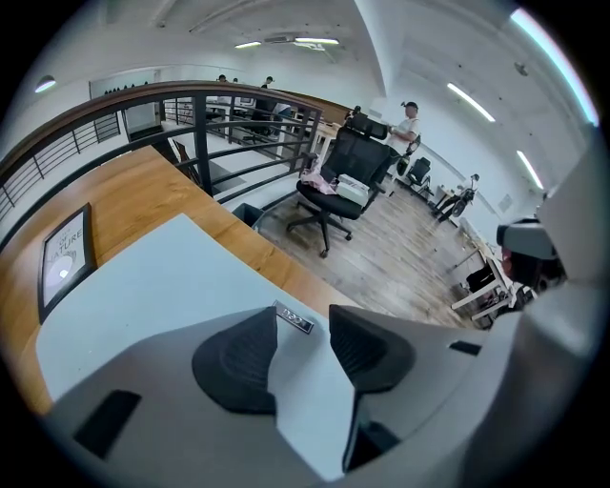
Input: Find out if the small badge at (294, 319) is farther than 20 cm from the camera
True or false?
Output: False.
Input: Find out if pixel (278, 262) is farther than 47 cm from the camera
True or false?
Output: False.
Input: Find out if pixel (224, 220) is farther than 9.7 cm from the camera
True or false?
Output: True.
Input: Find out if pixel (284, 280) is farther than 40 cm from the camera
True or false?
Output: False.
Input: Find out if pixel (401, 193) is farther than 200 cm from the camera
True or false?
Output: True.
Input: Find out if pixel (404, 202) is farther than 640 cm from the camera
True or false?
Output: False.
